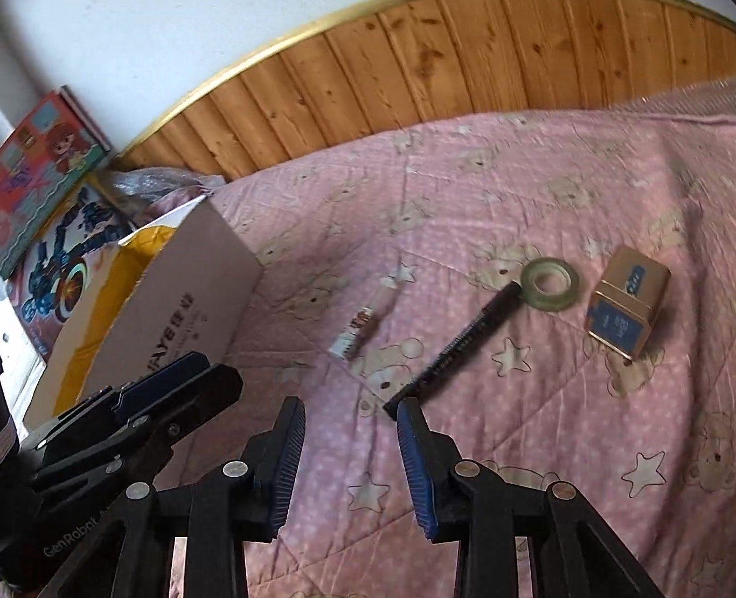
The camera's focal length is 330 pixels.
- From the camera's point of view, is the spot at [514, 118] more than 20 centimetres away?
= yes
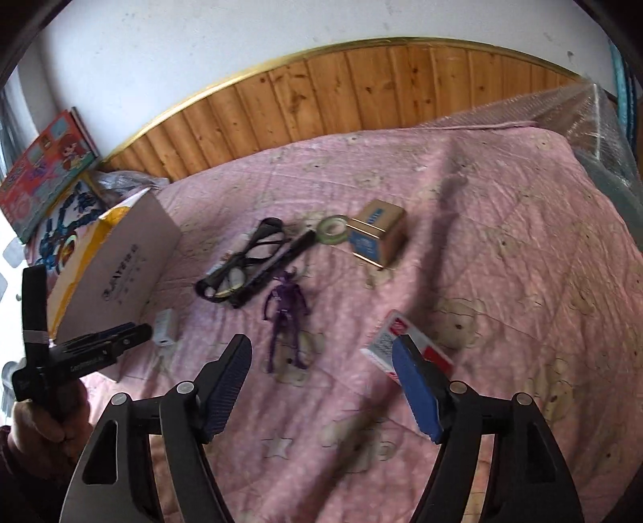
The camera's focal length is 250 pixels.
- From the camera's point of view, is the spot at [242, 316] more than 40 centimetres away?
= no
